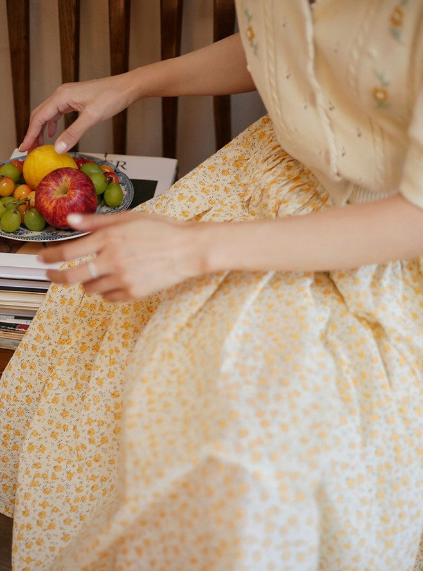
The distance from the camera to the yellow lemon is 119.9 cm.
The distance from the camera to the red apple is 114.0 cm.
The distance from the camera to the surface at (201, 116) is 154.1 cm.
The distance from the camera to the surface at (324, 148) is 93.8 cm.
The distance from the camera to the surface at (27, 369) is 104.4 cm.
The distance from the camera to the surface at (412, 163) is 85.7 cm.
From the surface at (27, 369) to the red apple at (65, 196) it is 23.0 cm.
